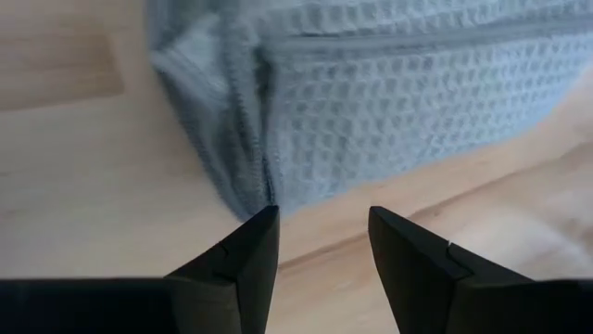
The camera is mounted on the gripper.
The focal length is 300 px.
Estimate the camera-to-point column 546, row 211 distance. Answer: 11.0 inches
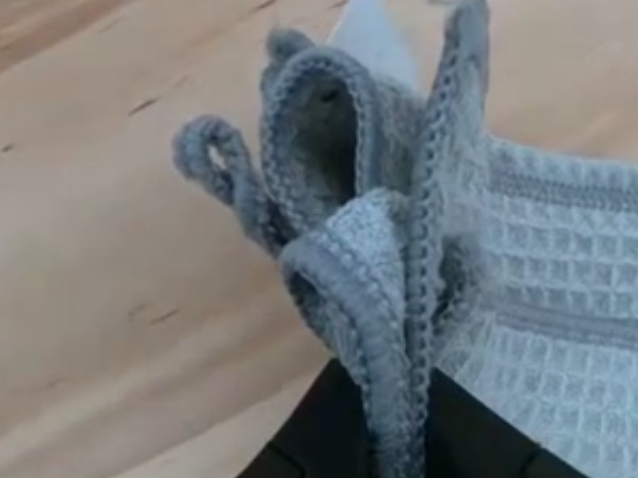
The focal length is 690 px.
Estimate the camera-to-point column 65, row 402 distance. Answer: 7.4 inches
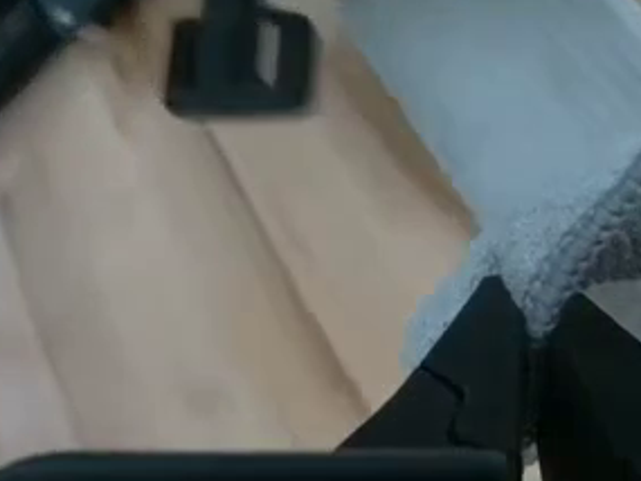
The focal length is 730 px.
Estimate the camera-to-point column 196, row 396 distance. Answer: 13.6 inches
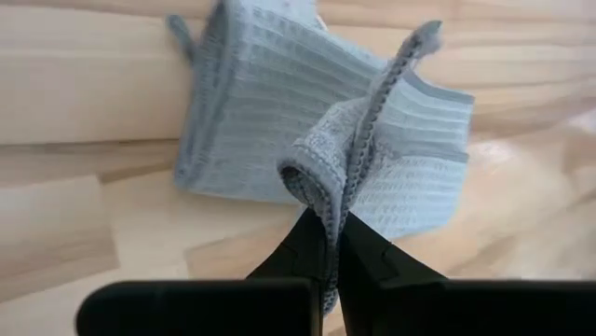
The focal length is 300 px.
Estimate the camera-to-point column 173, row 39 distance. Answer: 5.4 inches
